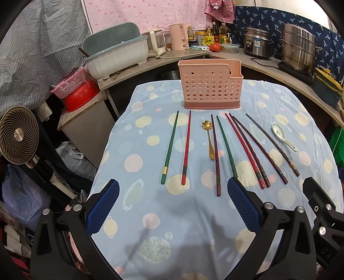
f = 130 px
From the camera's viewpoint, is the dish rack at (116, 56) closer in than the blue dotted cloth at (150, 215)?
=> no
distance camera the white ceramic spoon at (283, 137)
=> 270 millimeters
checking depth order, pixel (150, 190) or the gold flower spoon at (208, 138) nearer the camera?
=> pixel (150, 190)
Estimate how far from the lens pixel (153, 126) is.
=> 379 millimeters
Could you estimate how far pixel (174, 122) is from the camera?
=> 374 millimeters
